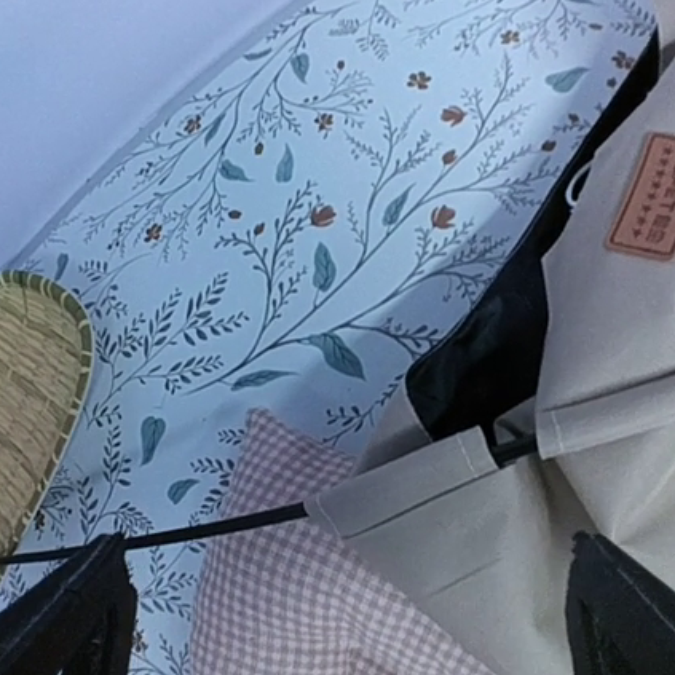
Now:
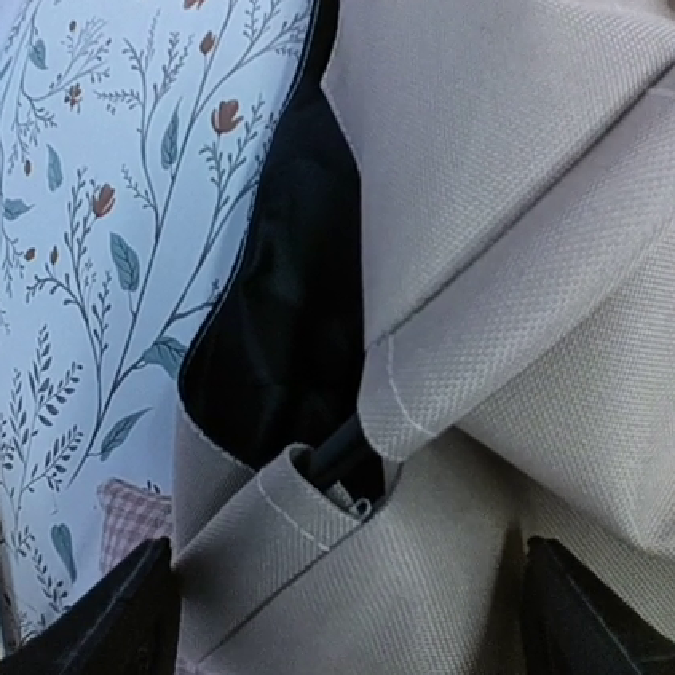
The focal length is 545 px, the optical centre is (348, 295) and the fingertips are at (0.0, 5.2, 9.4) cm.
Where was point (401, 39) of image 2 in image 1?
[610, 282]
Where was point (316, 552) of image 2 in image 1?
[472, 477]
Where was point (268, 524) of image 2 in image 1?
[455, 458]
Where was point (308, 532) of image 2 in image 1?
[473, 467]
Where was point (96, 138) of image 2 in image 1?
[334, 167]
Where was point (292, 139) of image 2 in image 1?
[515, 278]
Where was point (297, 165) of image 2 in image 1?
[514, 295]
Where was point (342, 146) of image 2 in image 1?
[542, 298]
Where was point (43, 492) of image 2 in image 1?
[155, 388]
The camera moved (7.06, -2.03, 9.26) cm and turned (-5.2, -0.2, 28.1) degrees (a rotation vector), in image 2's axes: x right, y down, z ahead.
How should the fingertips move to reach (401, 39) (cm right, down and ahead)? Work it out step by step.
Same point in image 1: (610, 282)
Lens distortion: too large to triangulate
Depth ≈ 8.9 cm
Right of the camera ≈ 0.9 cm
Down from the camera ≈ -4.5 cm
Offset = (right, down, depth) - fingertips = (0.9, -4.5, 8.9) - (0.0, 5.2, 9.4) = (0.9, -9.7, -0.5) cm
If I closed now, would that point be between the fingertips? no
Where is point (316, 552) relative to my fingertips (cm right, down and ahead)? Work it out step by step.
Same point in image 1: (472, 477)
Lens distortion: too large to triangulate
Depth ≈ 7.7 cm
Right of the camera ≈ -0.5 cm
Down from the camera ≈ 3.9 cm
Offset = (right, down, depth) - fingertips = (-0.5, 3.9, 7.7) - (0.0, 5.2, 9.4) = (-0.5, -1.3, -1.7) cm
If I closed now, would that point be between the fingertips? no
